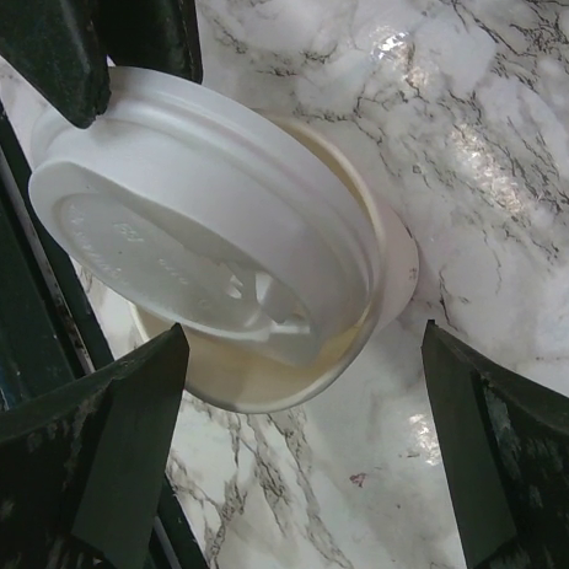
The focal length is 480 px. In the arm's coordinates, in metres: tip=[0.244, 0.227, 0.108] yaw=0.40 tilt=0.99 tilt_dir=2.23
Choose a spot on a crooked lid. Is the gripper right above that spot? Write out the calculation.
Crooked lid: at (197, 226)
Going straight down, the gripper lands at: (303, 341)
Gap right in the picture: about 0.006 m, ignoring height (the point only appears left of the landing spot because of the viewpoint)
Gap up in the picture: about 0.025 m
Picture right, in the arm's axes = (cos(yaw), sin(yaw)) = (cos(0.40), sin(0.40)) = (0.921, 0.389)
Picture up, in the arm's axes = (-sin(yaw), cos(yaw)) = (-0.389, 0.921)
Move = gap right * picture right + gap up * picture up = 0.006 * (0.921, 0.389) + 0.025 * (-0.389, 0.921) = (-0.004, 0.025) m
New position = tip + move = (0.244, 0.227) + (-0.004, 0.025) = (0.240, 0.252) m
Distance to move = sqrt((-0.004)^2 + 0.025^2) = 0.025 m
Lined up (within 0.02 m)? 0.025 >= 0.02, so no
